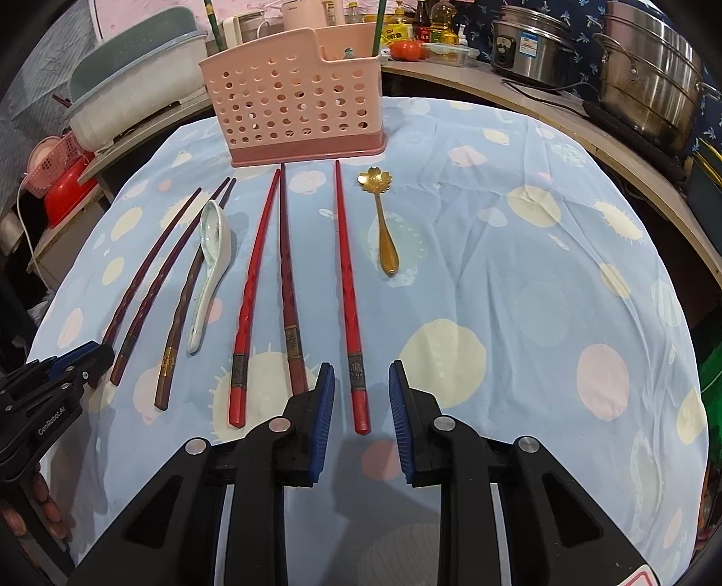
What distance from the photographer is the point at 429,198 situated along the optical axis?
0.692ft

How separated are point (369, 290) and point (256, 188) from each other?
0.556 feet

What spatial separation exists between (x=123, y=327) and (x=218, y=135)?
13.42 inches

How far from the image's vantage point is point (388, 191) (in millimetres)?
221

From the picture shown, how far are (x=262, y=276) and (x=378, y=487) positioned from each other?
0.144 m

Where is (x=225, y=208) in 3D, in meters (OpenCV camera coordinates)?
(-0.129, -0.089, 0.230)

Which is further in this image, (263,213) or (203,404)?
(263,213)

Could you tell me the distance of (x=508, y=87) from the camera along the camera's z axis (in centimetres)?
43.8

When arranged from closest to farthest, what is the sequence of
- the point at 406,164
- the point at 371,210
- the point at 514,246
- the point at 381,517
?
the point at 381,517, the point at 514,246, the point at 371,210, the point at 406,164

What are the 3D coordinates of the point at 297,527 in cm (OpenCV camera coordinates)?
(-3.0, 10.2, 9.5)

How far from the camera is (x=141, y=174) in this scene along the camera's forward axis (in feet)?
1.039

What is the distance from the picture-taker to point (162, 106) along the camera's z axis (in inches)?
16.40

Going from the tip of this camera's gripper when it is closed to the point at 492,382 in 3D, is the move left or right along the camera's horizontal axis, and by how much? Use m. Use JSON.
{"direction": "right", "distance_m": 0.065}

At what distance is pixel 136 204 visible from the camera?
26.7cm

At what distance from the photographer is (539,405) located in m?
0.117

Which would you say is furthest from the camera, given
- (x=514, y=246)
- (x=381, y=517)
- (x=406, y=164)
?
(x=406, y=164)

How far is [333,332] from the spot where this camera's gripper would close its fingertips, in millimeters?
35

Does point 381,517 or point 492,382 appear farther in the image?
point 492,382

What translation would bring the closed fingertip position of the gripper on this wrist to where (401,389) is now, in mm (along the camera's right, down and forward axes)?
(12, -6, -35)

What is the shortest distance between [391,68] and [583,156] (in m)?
0.536

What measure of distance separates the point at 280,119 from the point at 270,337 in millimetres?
224

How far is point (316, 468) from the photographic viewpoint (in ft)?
0.213

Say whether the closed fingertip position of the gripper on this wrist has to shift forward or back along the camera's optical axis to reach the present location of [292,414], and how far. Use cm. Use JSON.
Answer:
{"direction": "back", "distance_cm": 4.7}

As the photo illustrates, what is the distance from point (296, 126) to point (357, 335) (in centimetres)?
22.8

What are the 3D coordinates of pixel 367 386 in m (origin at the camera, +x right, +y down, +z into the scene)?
(0.002, 0.041, 0.134)

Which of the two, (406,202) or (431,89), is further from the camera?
(431,89)

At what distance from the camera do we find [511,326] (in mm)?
143
